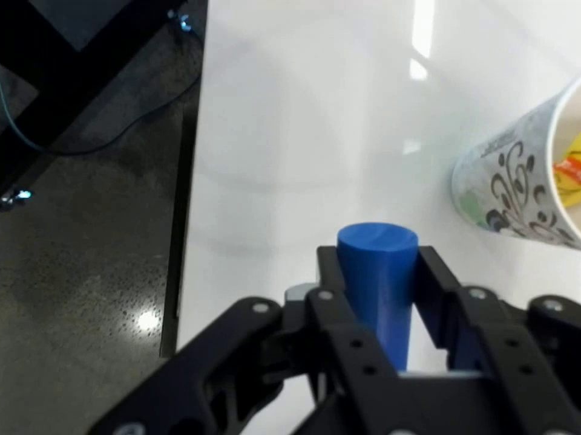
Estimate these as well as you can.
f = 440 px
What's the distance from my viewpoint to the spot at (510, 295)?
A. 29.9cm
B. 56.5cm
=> A
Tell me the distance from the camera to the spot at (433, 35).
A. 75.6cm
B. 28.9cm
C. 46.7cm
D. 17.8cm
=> B
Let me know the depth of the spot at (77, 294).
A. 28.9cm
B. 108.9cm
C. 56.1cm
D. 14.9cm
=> B
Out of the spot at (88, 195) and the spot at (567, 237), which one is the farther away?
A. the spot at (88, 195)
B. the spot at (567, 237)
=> A
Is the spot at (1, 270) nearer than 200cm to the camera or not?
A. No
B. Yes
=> B
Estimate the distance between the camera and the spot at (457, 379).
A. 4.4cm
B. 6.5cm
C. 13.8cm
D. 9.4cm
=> D
